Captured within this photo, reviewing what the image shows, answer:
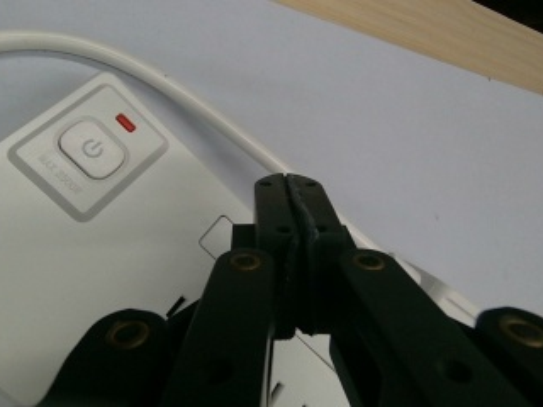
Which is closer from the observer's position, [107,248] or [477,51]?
[107,248]

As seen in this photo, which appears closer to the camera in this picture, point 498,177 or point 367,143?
point 367,143

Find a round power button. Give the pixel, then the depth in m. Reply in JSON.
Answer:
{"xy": [94, 150], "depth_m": 0.110}

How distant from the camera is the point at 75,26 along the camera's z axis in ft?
0.466

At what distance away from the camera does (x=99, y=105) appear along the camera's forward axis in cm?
11.4

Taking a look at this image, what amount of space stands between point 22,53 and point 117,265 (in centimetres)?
8.9

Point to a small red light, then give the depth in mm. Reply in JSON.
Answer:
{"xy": [124, 122], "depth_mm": 116}

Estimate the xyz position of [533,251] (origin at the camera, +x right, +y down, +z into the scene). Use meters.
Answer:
(0.178, 0.033, 0.254)

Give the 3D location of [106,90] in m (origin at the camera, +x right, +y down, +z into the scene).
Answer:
(-0.053, -0.036, 0.116)

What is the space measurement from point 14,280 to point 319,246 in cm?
8.1

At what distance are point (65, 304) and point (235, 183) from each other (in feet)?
0.265

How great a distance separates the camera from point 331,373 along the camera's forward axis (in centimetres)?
13.1

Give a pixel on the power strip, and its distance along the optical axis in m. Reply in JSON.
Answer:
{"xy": [27, 255], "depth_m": 0.098}

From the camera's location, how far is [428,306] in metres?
0.062

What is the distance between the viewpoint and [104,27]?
0.147 m

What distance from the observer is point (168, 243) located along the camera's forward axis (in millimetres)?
116

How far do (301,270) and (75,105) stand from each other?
0.282 feet

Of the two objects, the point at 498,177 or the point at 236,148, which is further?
the point at 498,177

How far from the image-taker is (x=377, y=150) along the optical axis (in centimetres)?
20.5

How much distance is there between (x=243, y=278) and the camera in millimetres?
67
